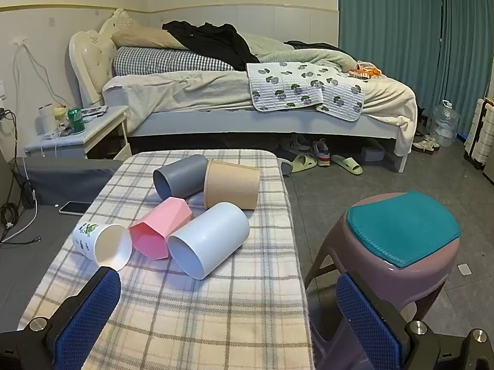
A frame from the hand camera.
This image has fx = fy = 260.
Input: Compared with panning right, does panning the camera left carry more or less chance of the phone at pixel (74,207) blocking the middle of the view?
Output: More
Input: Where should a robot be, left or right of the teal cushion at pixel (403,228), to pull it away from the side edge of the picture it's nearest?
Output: Left
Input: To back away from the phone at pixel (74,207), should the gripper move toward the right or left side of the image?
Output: Right
